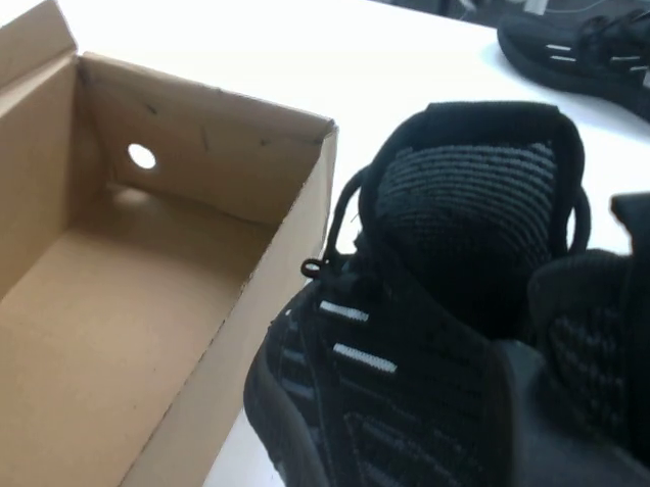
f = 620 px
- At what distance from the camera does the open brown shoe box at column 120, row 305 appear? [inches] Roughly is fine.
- 18 in
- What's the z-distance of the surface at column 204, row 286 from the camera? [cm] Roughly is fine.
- 48 cm
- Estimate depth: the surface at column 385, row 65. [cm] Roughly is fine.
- 71 cm
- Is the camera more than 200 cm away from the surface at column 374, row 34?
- no
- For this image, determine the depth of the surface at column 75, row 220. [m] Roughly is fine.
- 0.52 m
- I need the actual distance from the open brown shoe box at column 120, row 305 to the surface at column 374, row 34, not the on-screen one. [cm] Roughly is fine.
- 47 cm
